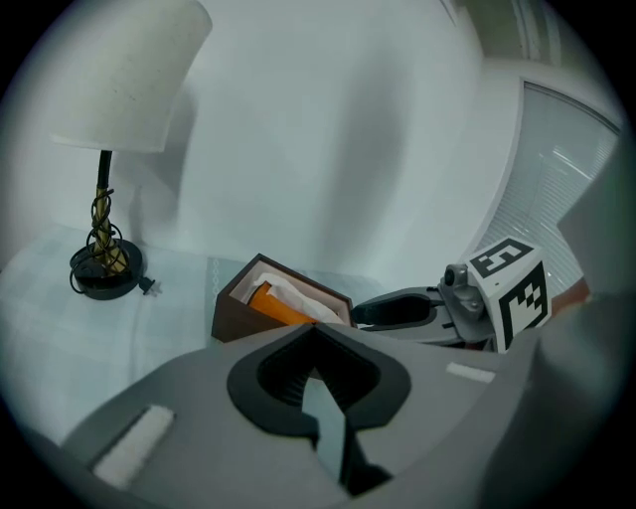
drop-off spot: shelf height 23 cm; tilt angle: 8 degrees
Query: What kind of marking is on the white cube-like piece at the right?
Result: Black and white square marker patterns
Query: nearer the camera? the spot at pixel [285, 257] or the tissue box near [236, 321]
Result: The tissue box near [236, 321]
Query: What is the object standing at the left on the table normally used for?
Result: Lighting a room
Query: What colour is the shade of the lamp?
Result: The lampshade is white.
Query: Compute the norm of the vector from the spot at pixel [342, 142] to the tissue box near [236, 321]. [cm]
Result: 41.2 cm
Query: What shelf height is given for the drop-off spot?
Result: 23 cm
